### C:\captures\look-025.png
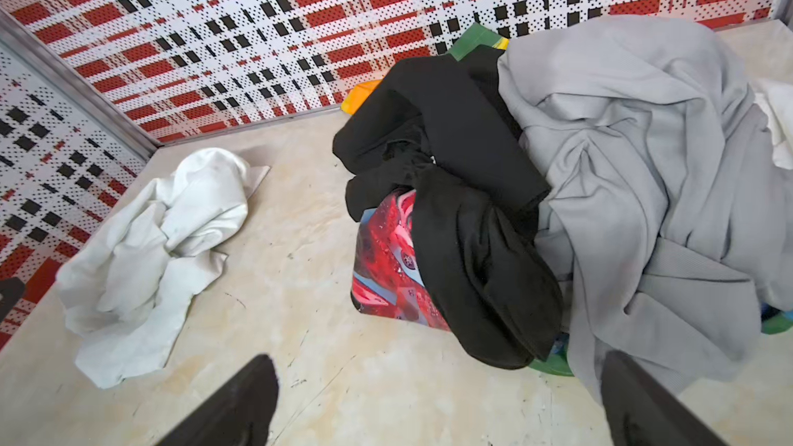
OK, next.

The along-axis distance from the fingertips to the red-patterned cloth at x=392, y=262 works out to 0.18 m.
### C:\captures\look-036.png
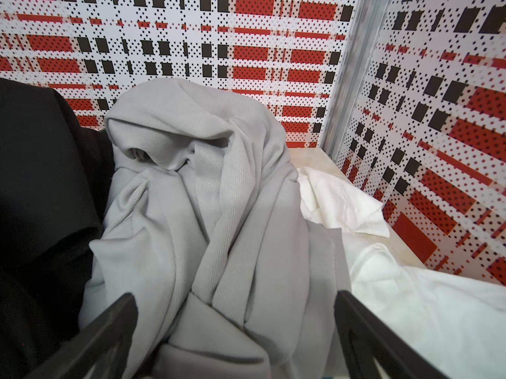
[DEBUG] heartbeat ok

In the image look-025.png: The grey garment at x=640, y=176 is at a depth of 0.25 m.
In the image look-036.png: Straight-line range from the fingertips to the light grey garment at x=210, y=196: 0.06 m.
